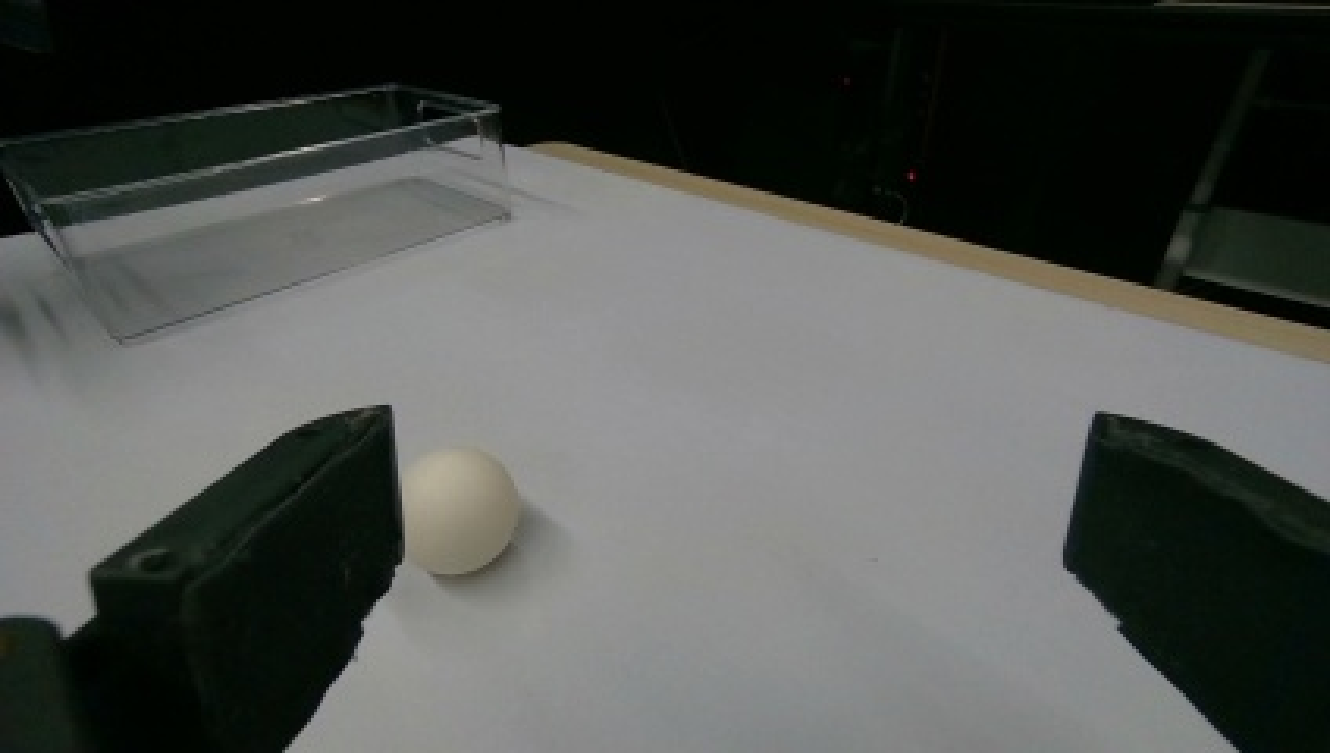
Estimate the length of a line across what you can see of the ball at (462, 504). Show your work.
True size ≈ 3.8 cm
Opposite edges: (462, 450), (462, 575)
Apparent size = 575 - 450 = 125 px
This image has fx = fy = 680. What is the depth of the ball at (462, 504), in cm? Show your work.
Distance = focal length * true size / apparent size = 680 * 3.8 / 125 = 20.7 cm
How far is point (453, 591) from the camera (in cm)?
21.5
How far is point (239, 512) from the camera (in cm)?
6.2
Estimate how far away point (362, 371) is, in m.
0.33
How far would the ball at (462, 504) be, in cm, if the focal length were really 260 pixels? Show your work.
Distance = focal length * true size / apparent size = 260 * 3.8 / 125 = 7.9 cm
